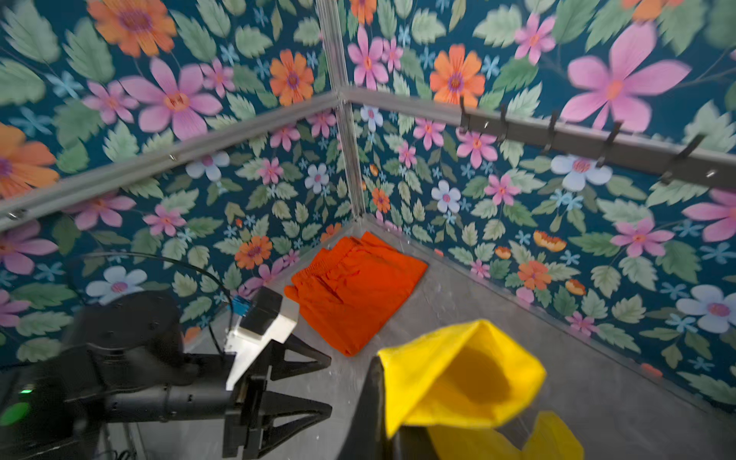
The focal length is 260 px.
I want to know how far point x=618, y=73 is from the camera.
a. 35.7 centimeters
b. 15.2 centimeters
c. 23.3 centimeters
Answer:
a.
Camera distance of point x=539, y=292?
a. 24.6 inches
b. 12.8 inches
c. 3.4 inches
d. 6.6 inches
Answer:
a.
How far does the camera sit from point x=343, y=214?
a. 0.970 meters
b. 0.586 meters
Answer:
a.
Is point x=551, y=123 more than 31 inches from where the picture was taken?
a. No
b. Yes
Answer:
a.
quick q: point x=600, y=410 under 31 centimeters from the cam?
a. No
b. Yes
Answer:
a.
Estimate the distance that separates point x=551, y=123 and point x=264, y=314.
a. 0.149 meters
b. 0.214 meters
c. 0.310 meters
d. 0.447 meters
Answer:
d.
